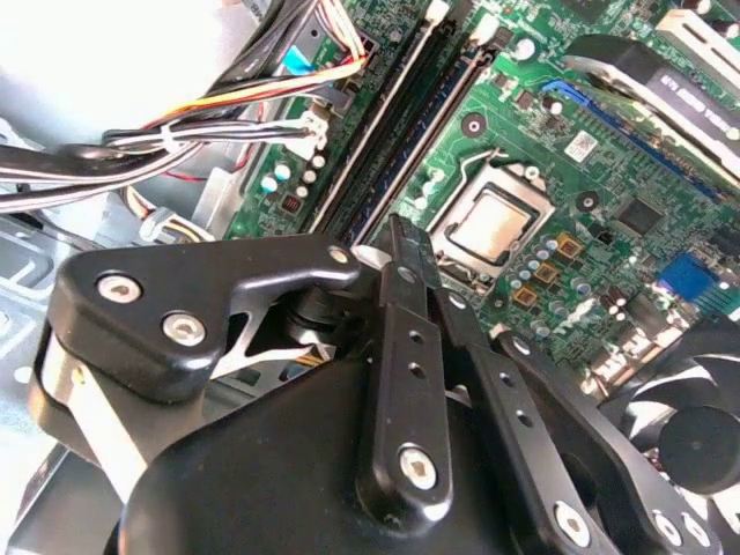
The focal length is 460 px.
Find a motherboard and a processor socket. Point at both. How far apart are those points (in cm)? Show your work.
Motherboard: pixel (556, 138), depth ≈ 22.4 cm
Processor socket: pixel (497, 211), depth ≈ 23.7 cm
Gap across the image ≈ 4.3 cm
Depth gap = 23.7 − 22.4 = 1.3 cm
Straight-line distance = √(gap across the image² + depth gap²) = √(4.3² + 1.3²) = 4.5 cm
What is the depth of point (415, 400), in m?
0.08
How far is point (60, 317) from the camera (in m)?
0.07
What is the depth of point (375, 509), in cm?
6.2
